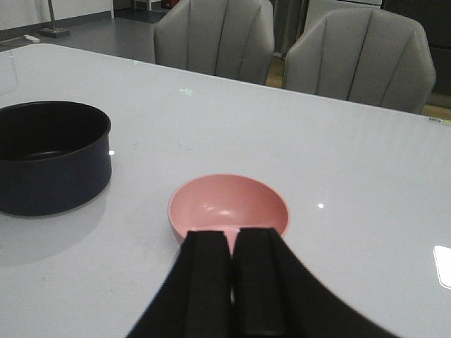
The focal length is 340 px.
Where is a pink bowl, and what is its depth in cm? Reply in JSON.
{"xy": [221, 202], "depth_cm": 45.4}
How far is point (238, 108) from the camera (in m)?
0.772
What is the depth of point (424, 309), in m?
0.363
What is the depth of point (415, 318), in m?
0.352
